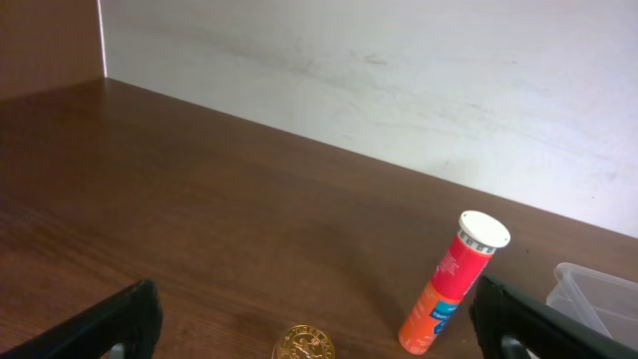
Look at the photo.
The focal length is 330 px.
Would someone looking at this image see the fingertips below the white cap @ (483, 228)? Yes.
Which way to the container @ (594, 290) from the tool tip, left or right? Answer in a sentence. The lateral correction needed for the container @ (594, 290) is to the right.
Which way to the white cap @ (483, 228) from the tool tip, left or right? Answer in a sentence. The lateral correction needed for the white cap @ (483, 228) is to the right.
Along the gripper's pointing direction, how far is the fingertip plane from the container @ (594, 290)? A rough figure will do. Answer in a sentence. The remaining forward travel before the fingers are even with the container @ (594, 290) is 13 centimetres.
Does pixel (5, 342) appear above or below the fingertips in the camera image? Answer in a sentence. In the camera image, pixel (5, 342) is below the fingertips.
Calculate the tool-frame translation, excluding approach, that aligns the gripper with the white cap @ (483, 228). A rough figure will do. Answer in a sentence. In the tool frame, pointing the fingers straight at the white cap @ (483, 228) calls for a shift of 11 centimetres to the right and 5 centimetres down.
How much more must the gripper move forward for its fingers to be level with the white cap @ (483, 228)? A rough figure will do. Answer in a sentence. The fingertips would draw level with the white cap @ (483, 228) after a forward move of 11 centimetres.
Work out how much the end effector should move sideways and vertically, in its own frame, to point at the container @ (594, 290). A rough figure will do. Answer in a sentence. Aligning the claw with the container @ (594, 290) in the tool frame takes 24 centimetres to the right and 13 centimetres down.
